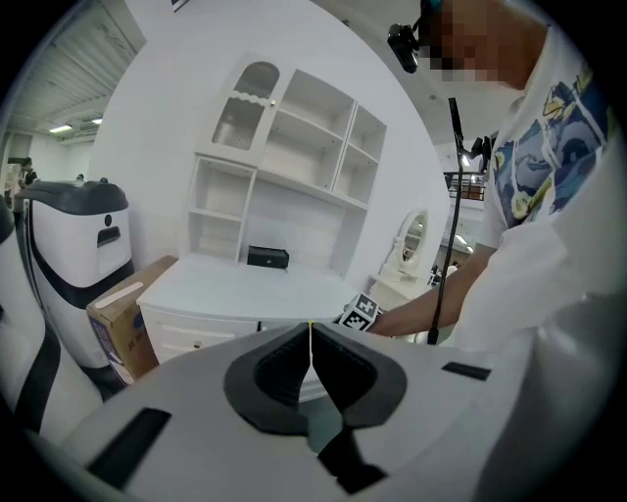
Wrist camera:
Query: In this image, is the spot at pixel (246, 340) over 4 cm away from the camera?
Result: Yes.
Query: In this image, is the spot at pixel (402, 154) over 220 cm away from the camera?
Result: No.
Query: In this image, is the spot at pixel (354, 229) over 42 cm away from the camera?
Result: Yes.
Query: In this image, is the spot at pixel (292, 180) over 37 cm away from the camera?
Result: Yes.
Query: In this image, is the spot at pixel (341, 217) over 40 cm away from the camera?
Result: Yes.
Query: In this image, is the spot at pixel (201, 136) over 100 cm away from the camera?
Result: No.
